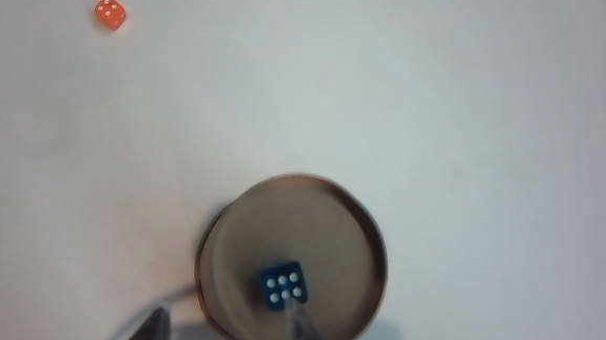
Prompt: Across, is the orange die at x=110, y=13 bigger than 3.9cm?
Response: no

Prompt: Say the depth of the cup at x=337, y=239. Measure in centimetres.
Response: about 14.4cm

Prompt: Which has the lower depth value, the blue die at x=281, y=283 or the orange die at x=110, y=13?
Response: the blue die

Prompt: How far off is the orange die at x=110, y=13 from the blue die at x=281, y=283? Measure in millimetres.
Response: about 176mm

